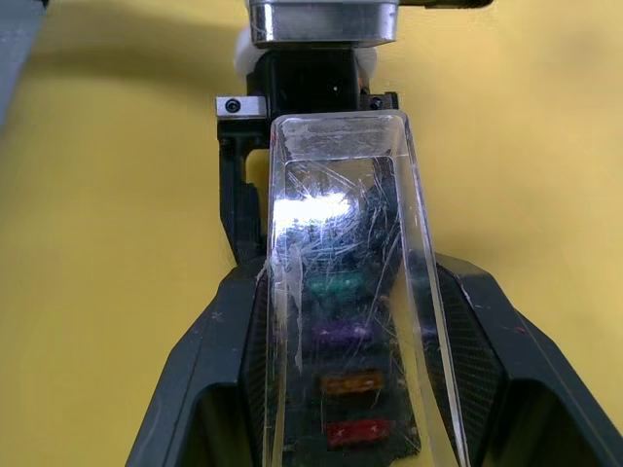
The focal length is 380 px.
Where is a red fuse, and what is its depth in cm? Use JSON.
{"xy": [345, 433], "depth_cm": 8.4}
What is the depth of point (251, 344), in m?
0.066
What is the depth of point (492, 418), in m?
0.062
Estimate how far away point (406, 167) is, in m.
0.106
